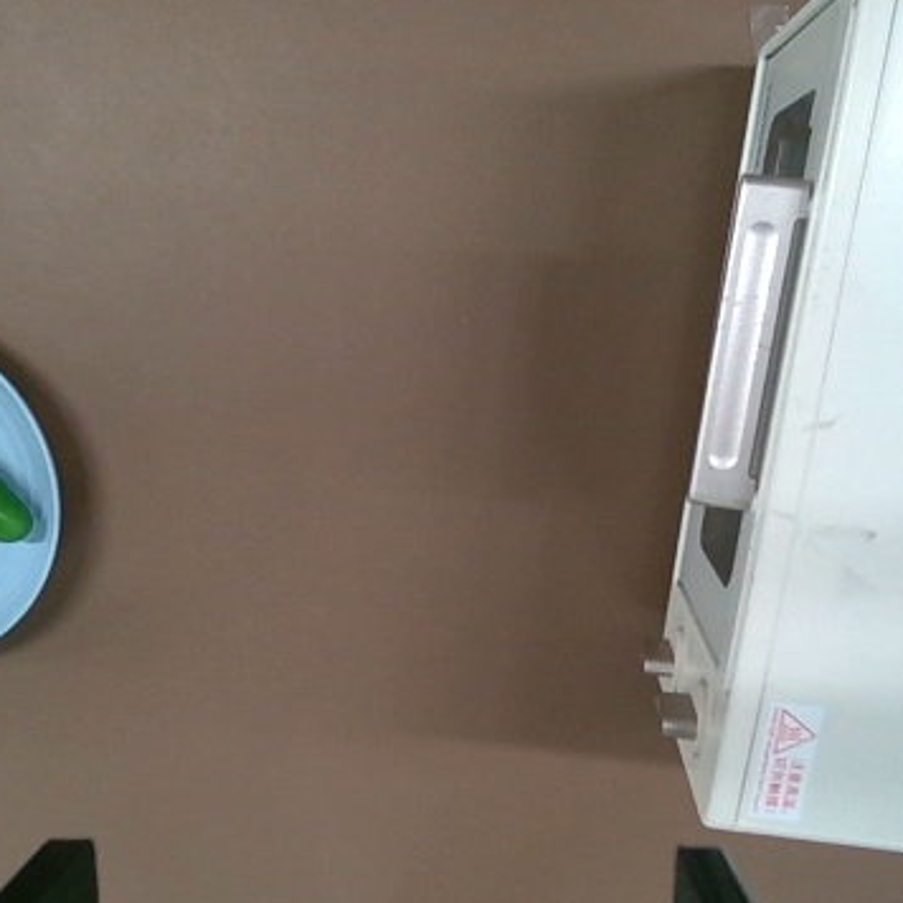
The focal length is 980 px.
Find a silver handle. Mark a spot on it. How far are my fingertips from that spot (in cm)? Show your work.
Where the fingertips would meet: pixel (404, 847), depth ≈ 15.5 cm
Silver handle: pixel (772, 204), depth ≈ 38.1 cm
Ahead = object depth - fingertip depth = 38.1 - 15.5 = 22.6 cm
Right of the fingertips ≈ 13.0 cm
Down from the fingertips ≈ -17.4 cm
Distance = √(ahead² + right² + down²) = √(22.6² + 13.0² + (-17.4)²) = 31.3 cm
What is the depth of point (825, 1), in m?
0.39
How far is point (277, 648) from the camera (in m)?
0.64
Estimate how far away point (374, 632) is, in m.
0.64
